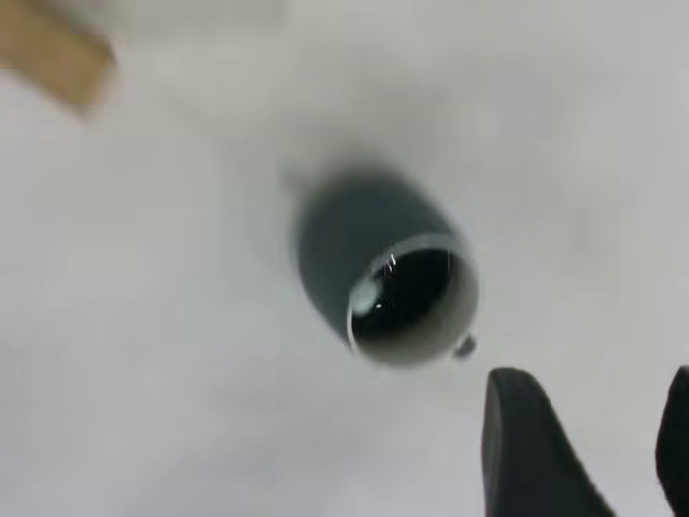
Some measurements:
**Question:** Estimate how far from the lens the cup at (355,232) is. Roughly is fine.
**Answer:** Somewhere near 37 cm.

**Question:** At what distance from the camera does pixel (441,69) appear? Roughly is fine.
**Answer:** Approximately 39 cm.

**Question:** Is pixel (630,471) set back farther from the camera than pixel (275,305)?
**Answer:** Yes

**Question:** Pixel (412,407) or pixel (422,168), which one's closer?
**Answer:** The closer one is pixel (422,168).

